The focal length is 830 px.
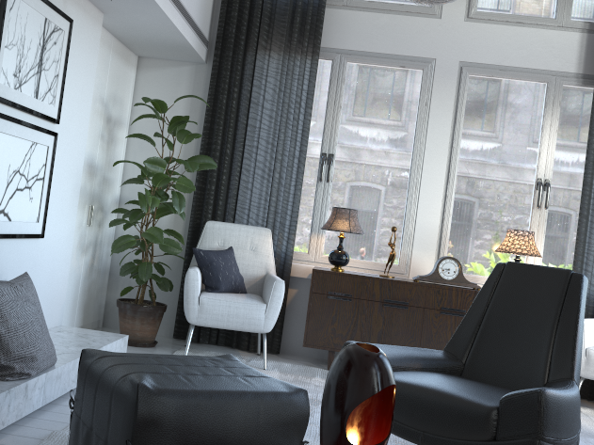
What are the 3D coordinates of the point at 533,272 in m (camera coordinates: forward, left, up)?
(3.40, -0.94, -0.20)

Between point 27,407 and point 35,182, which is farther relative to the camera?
point 35,182

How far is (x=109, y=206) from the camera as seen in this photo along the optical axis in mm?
5523

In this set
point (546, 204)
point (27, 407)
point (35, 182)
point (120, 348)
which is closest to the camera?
point (27, 407)

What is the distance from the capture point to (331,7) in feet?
18.6

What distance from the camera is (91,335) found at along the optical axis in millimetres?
4318

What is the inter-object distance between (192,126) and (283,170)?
719 millimetres

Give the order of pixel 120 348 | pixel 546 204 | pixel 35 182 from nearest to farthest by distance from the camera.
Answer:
1. pixel 35 182
2. pixel 120 348
3. pixel 546 204

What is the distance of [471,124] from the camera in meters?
5.61

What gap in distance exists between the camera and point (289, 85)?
5503mm

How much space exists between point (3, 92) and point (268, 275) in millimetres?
2370

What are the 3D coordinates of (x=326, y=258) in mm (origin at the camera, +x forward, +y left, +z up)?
(5621, -194, -239)

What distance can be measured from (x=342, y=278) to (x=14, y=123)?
2322 mm

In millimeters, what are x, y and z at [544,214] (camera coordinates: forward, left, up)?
(5543, -1613, 51)

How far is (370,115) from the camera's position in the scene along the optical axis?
565 centimetres

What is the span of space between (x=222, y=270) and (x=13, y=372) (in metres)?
2.10

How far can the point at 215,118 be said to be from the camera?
18.3 ft

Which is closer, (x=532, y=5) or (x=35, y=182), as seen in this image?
(x=35, y=182)

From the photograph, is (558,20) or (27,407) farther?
(558,20)

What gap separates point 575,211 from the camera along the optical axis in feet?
18.2

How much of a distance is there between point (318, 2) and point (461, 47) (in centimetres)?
100

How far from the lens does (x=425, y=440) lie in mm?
2856

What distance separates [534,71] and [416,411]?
3.36 m
